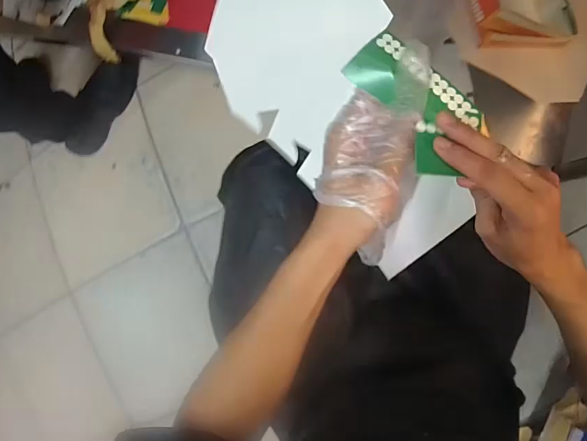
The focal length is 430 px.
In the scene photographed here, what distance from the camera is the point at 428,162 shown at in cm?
30.8

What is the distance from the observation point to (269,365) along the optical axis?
354mm

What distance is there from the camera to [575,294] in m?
0.306

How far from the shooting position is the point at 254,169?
0.538m

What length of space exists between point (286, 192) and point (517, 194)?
0.294 meters

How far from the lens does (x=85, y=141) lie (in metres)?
0.949

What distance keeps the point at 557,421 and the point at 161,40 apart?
3.885ft

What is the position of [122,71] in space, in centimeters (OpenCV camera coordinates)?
(-40.9, -34.5, 89.7)

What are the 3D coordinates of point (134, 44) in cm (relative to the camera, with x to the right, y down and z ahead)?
(-38.4, -40.6, 88.7)

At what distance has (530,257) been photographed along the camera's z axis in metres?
0.303

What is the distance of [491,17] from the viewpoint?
1.716ft

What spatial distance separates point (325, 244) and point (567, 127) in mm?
821

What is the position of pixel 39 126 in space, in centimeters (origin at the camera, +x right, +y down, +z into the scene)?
(-65.4, -23.9, 92.3)

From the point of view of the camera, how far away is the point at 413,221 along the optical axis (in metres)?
0.410

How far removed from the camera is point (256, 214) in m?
0.530
